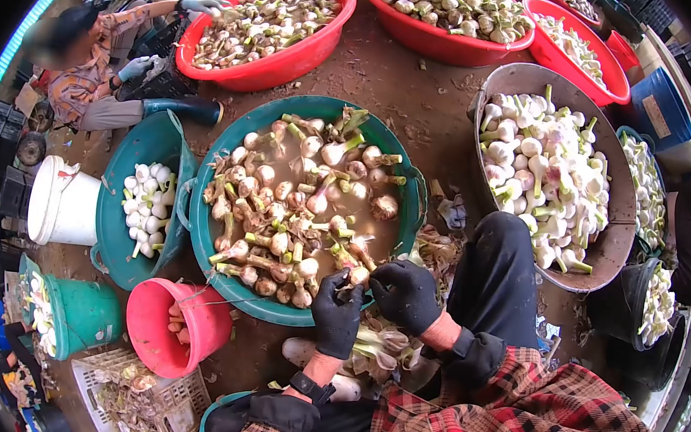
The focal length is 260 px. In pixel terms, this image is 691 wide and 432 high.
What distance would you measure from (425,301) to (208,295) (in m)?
0.562

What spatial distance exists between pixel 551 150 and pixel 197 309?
3.156 feet

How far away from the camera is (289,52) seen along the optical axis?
632mm

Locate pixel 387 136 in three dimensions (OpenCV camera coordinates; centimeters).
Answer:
(9.5, -18.1, 56.7)

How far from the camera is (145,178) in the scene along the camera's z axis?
70.8 cm

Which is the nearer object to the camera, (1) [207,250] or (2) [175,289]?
(2) [175,289]

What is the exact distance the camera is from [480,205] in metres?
0.686

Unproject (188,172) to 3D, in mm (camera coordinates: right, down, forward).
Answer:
(-422, -126, 600)

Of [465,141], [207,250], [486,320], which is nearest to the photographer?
[486,320]

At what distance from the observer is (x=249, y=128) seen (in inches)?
24.95

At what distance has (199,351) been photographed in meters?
0.466

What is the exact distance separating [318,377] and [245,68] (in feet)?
2.620

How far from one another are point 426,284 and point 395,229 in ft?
0.860

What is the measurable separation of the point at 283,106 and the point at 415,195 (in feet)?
1.306

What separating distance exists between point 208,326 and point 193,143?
644 millimetres

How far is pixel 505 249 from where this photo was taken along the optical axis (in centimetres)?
36.6

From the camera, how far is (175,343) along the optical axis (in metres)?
0.578

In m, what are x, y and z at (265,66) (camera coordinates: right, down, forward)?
(-0.239, -0.450, 0.656)

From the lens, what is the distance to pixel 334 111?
59.8cm

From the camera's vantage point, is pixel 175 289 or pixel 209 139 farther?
pixel 209 139

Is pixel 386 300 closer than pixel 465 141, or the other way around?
pixel 386 300

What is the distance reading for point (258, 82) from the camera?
0.761 metres

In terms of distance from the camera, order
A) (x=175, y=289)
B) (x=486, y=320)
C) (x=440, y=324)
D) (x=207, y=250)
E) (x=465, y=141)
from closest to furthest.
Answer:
(x=440, y=324) < (x=486, y=320) < (x=175, y=289) < (x=207, y=250) < (x=465, y=141)
